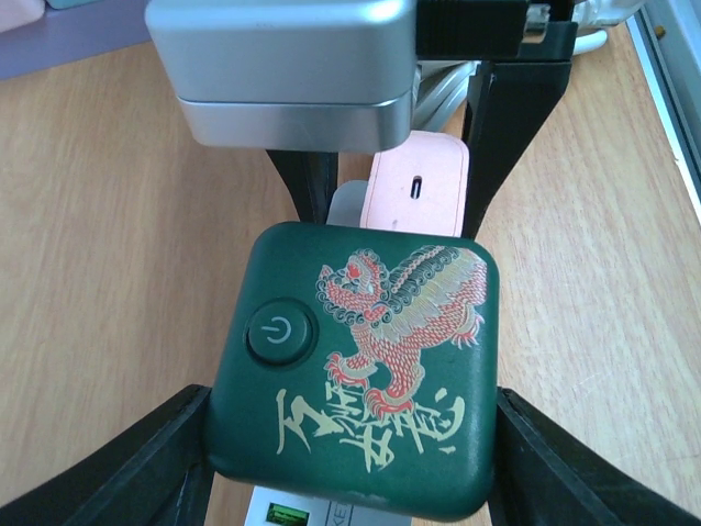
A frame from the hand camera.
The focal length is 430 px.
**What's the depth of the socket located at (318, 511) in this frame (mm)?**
112

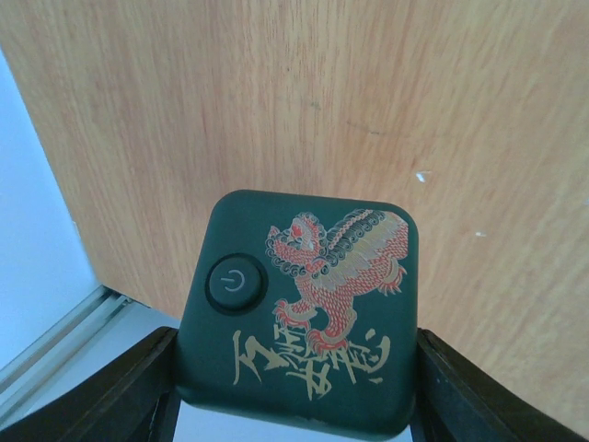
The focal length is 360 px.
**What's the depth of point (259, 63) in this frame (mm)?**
147

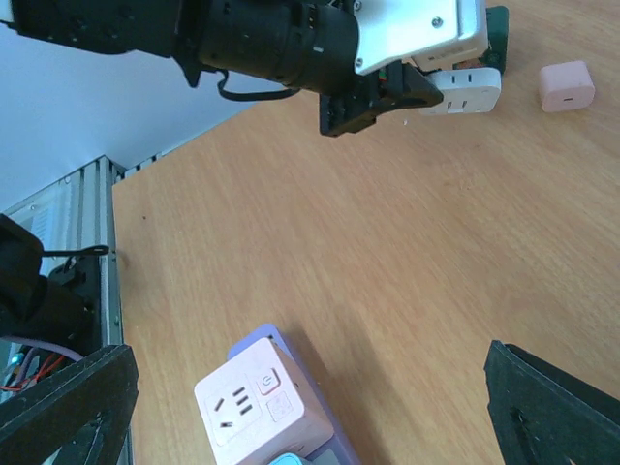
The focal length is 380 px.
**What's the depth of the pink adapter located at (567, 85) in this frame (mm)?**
366

